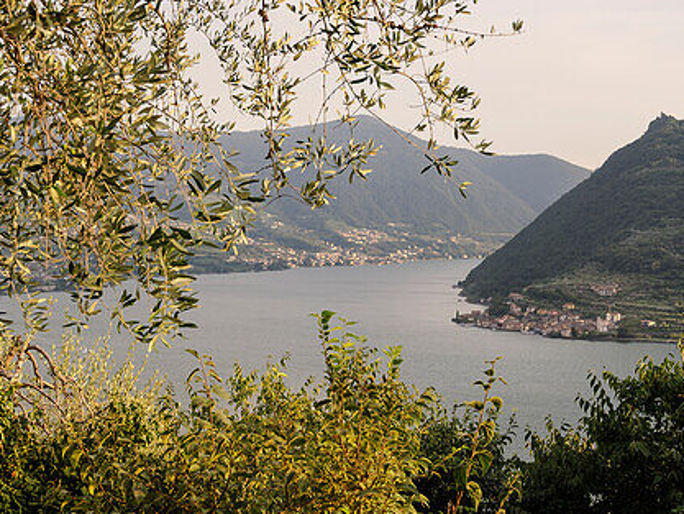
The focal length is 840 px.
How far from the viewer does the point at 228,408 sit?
4.71 metres

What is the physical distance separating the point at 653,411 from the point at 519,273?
2946cm

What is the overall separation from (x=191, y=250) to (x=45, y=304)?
0.74m

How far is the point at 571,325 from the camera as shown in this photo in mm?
24483

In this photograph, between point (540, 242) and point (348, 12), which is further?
point (540, 242)

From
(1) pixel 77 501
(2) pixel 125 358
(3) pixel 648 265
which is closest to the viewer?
(1) pixel 77 501

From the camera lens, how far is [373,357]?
416 cm

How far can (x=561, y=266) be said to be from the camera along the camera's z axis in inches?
1342

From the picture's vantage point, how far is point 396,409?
12.4 ft

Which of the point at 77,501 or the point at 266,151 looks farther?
the point at 77,501

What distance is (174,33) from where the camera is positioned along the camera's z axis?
390 centimetres

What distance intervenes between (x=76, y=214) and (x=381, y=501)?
163 centimetres

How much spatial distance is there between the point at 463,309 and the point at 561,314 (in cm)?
906

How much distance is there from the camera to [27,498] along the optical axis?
499 centimetres

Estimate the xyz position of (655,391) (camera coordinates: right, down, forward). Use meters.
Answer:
(2.96, 1.26, 7.72)

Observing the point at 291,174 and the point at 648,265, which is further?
the point at 648,265

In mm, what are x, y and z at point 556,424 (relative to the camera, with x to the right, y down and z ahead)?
(2443, 1886, 9357)

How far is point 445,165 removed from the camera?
10.9 feet

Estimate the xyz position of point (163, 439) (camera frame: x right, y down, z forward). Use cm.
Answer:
(-92, 95, 452)

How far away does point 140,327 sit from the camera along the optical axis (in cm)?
292

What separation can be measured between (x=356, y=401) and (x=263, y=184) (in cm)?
116

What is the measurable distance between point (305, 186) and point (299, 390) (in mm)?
1192

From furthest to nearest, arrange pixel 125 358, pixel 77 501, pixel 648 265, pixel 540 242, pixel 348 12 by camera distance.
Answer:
pixel 540 242 > pixel 648 265 > pixel 125 358 > pixel 77 501 > pixel 348 12
